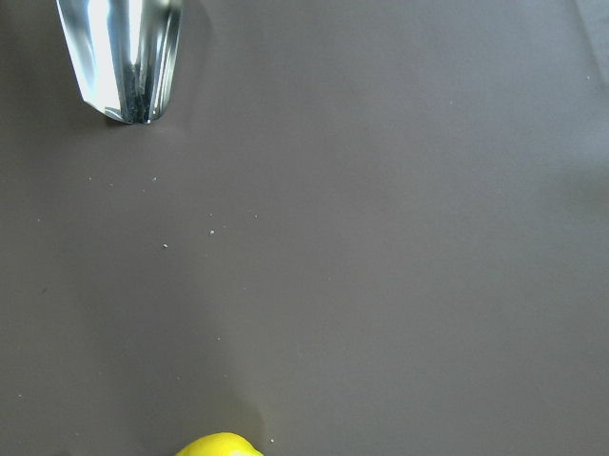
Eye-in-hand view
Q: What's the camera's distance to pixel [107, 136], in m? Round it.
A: It's 0.36 metres away.
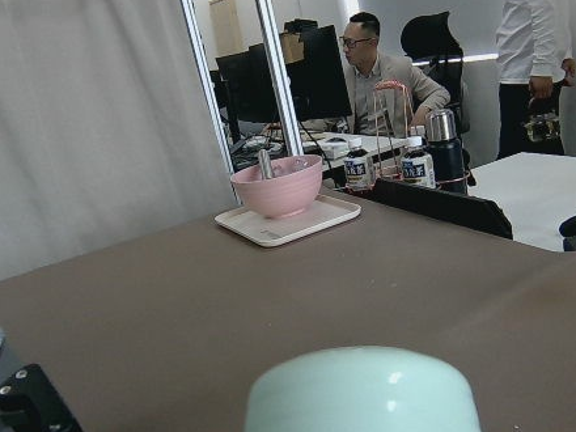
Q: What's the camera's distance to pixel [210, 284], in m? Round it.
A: It's 0.98 metres away.
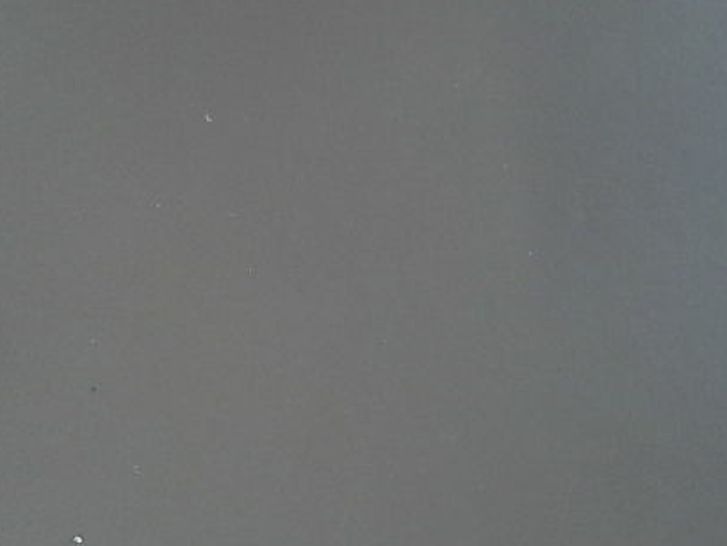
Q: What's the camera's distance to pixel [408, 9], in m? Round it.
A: It's 0.36 metres away.
